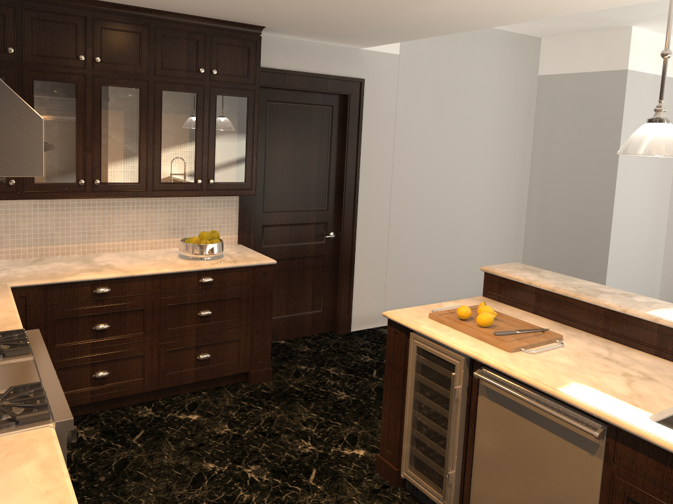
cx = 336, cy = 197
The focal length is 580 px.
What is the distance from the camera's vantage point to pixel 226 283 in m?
4.01

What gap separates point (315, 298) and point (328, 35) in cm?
232

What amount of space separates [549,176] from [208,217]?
3805 millimetres

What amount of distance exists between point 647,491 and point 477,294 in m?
4.40

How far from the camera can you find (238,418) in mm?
3702

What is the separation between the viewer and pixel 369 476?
3.14 metres

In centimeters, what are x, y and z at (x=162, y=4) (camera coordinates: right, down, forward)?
(-110, -122, 367)

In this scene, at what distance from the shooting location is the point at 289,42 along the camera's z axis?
15.5 ft

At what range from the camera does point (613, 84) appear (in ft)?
18.7

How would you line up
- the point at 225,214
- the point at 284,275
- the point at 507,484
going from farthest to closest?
the point at 284,275, the point at 225,214, the point at 507,484

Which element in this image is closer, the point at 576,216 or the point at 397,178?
the point at 397,178

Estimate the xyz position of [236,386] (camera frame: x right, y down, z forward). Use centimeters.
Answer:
(-72, 136, 415)

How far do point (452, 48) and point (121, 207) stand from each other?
345cm

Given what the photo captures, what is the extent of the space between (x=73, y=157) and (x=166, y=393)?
169 cm

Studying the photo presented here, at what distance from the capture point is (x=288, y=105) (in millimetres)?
4896

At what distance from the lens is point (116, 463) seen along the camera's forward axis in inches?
124

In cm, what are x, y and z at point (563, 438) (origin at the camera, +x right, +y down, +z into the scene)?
(87, 92, 222)

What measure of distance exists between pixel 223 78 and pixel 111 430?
2.41 metres

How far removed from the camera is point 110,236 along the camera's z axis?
4136 millimetres

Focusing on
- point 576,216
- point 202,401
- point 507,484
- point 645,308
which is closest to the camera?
point 507,484

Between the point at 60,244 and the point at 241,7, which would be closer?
the point at 241,7

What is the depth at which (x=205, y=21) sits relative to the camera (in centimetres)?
402

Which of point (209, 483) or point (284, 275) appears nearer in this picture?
point (209, 483)
